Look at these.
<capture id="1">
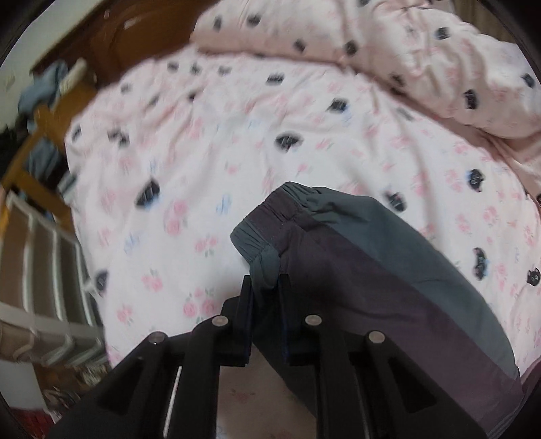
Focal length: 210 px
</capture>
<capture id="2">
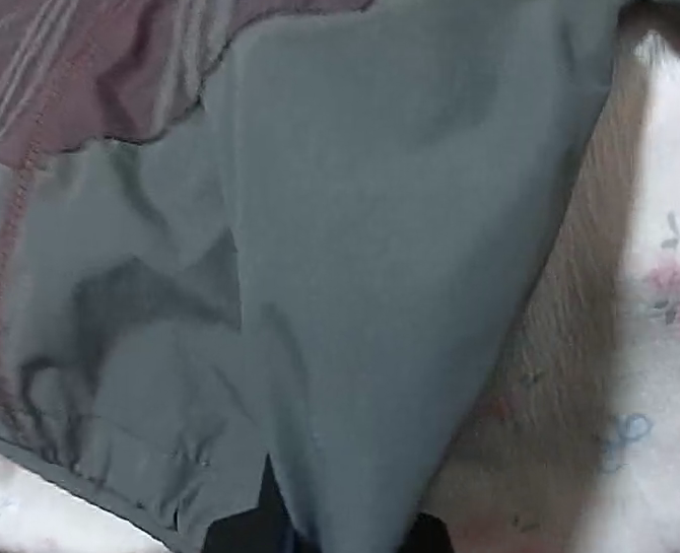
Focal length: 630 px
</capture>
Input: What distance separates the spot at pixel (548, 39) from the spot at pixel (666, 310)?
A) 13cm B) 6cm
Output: B) 6cm
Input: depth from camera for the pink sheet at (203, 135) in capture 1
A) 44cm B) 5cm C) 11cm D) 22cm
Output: D) 22cm
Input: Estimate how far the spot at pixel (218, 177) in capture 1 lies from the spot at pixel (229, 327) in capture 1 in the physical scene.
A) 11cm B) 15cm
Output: B) 15cm
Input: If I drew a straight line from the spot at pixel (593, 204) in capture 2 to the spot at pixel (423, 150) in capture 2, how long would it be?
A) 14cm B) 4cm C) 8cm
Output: B) 4cm
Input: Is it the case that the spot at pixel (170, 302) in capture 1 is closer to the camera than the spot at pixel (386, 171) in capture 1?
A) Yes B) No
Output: A) Yes
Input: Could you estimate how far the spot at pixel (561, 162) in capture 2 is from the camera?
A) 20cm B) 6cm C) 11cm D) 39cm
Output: C) 11cm
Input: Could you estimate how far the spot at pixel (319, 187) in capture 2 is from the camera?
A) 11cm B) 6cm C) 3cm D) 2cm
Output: A) 11cm
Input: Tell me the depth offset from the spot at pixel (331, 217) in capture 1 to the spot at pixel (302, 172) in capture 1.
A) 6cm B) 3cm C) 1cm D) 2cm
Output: B) 3cm
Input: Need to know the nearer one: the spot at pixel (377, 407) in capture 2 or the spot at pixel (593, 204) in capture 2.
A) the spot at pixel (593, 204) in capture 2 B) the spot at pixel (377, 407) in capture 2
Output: B) the spot at pixel (377, 407) in capture 2
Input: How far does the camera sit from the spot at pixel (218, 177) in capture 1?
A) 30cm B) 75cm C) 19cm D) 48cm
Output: C) 19cm
